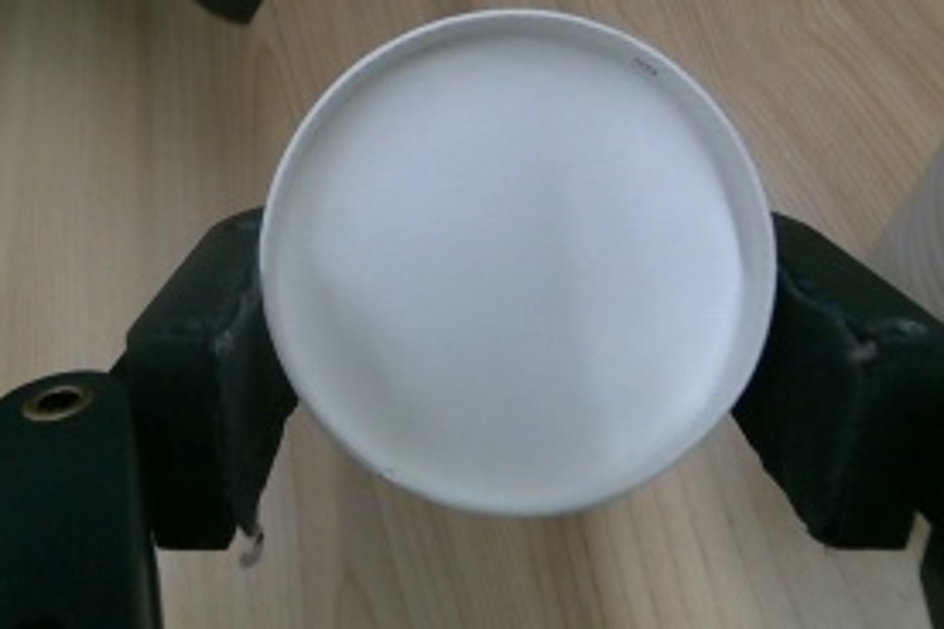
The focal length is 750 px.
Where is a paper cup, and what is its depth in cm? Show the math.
Position in the image: (521, 261)
Edges: (337, 82), (695, 440)
Size in pixels = √((695 - 337)² + (440 - 82)²) = 506 px
True size ≈ 5.4 cm
Distance = focal length · true size / size in pixels = 750 · 5.4 / 506 = 8.0 cm
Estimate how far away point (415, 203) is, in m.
0.08
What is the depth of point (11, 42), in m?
0.31
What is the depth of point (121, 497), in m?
0.06
